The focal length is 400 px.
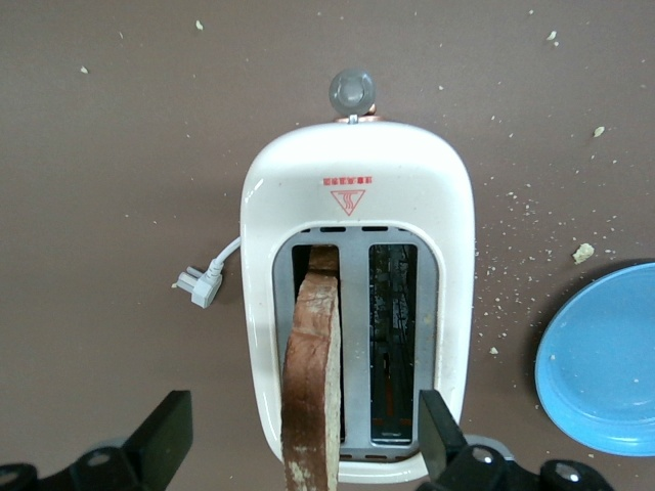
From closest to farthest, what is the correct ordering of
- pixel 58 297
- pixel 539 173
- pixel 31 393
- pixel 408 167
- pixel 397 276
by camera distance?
pixel 408 167 < pixel 397 276 < pixel 539 173 < pixel 58 297 < pixel 31 393

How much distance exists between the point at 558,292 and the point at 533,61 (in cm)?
20.3

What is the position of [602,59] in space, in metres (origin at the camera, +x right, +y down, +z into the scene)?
(0.215, -0.151, 0.312)

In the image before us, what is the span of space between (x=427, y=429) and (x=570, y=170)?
29.4cm

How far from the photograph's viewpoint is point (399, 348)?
0.23 m

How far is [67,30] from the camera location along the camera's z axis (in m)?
0.34

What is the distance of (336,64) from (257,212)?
0.19 meters

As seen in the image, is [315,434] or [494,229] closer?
[315,434]

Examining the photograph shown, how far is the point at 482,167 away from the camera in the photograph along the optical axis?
1.125ft

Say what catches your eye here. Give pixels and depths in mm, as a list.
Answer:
- bread slice [311, 384]: 159 mm
- toaster [354, 296]: 219 mm

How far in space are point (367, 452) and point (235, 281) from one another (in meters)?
0.21

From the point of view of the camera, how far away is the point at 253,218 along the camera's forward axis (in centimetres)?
20.6

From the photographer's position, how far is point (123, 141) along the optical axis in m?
0.36

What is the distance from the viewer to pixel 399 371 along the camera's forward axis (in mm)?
236

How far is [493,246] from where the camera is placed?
0.36 m

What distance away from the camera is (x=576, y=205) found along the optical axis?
344 mm

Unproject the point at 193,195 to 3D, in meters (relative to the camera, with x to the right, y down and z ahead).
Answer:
(-0.129, -0.051, 0.372)

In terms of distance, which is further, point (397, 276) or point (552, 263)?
point (552, 263)
